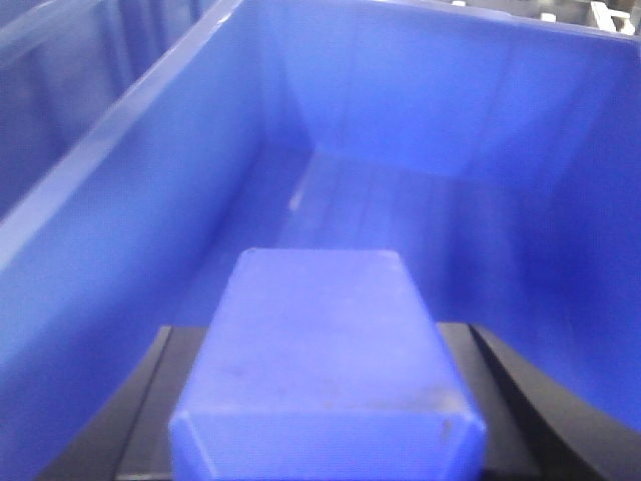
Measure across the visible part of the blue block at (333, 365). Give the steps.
Real span ≈ 4.0 cm
Edges: (194, 365), (453, 365)
Span in pixels = 453 − 194 = 259 px
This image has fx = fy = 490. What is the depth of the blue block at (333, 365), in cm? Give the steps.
Distance from the camera = focal length × real span ÷ span in pixels = 490 × 4.0 ÷ 259 = 7.6 cm
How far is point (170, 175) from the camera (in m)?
0.333
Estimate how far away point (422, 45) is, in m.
0.444
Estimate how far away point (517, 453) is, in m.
0.076
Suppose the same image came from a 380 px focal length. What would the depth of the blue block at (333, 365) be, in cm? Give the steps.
Distance from the camera = focal length × real span ÷ span in pixels = 380 × 4.0 ÷ 259 = 5.9 cm
